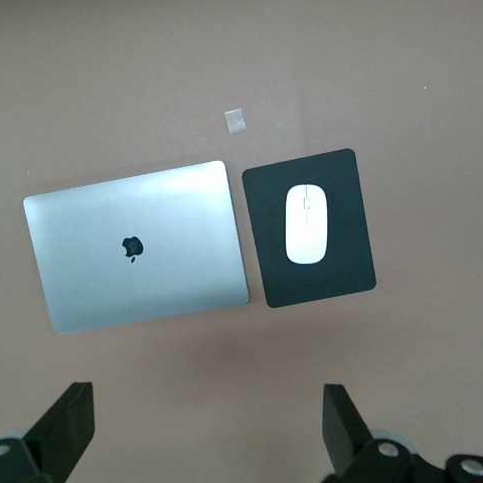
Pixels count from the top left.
1. Is the mouse at (307, 222) beyond where the jaws end up after a 74 cm advance along their pointing direction?
No.
2. You're looking through the wrist camera. How would you move to aim straight at the laptop at (138, 247)? No need to be exact.
Left by 13 cm and up by 3 cm.
3. The mouse at (307, 222) — how much sideways and how much up or down to line up? No need to be exact.
Right by 12 cm and up by 6 cm.
4. How far forward of the tool tip is the laptop at (138, 247), along the tool axis? No need to be exact.
Around 41 cm.
